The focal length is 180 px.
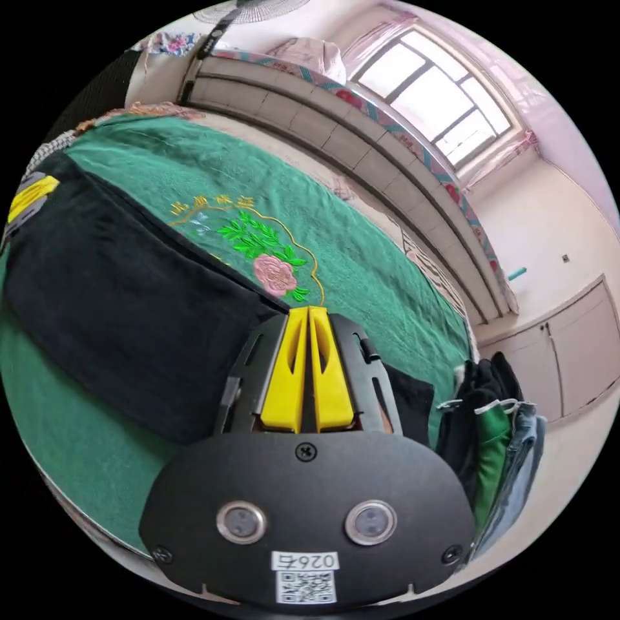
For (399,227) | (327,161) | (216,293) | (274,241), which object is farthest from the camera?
(327,161)

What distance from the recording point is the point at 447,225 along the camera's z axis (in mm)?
1289

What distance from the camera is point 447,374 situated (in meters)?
0.528

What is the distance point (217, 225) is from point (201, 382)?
0.931 feet

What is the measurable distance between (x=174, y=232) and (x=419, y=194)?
171.9cm

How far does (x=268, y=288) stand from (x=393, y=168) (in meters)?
1.525

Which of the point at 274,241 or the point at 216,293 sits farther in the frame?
the point at 274,241

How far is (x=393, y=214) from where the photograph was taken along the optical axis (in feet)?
4.572

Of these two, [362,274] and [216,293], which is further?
[362,274]

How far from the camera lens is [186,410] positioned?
17.8 centimetres

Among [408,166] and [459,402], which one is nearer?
[459,402]

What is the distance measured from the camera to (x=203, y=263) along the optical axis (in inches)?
10.17

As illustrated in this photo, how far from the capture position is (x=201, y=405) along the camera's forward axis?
0.627ft

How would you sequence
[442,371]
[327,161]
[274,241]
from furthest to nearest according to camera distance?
[327,161] > [442,371] > [274,241]

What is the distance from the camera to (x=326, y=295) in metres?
0.364

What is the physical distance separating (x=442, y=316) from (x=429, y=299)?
112mm

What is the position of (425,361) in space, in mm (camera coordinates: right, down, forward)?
(349, 138, 479)

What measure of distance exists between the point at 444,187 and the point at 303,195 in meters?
1.445

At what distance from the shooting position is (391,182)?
1167 millimetres

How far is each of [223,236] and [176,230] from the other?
0.291 feet

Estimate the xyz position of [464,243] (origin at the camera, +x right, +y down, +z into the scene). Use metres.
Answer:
(1.555, -0.733, 1.351)

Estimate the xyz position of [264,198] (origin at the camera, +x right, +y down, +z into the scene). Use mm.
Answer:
(-113, -287, 382)

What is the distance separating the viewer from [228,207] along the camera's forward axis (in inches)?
12.87
